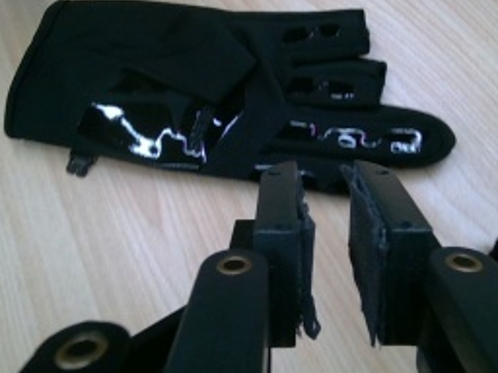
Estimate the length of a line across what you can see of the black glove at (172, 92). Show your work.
Actual size ≈ 18.6 cm
Edge pixels: (12, 85), (377, 101)
Size in pixels = √((377 − 12)² + (101 − 85)²) = 365 px
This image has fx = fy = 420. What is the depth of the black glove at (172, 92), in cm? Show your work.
Distance from the camera = focal length × actual size / size in pixels = 420 × 18.6 / 365 = 21.4 cm
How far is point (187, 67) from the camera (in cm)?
21.6
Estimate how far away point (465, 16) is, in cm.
22.7
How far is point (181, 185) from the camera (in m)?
0.206
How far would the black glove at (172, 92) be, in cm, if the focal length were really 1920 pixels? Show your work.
Distance from the camera = focal length × actual size / size in pixels = 1920 × 18.6 / 365 = 97.8 cm
